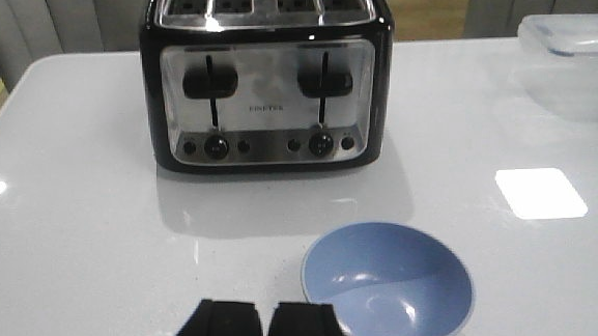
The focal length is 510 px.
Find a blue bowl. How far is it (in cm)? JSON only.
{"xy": [398, 290], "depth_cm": 45.6}
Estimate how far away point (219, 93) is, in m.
0.506
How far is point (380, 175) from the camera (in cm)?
59.4
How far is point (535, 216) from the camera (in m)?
0.536
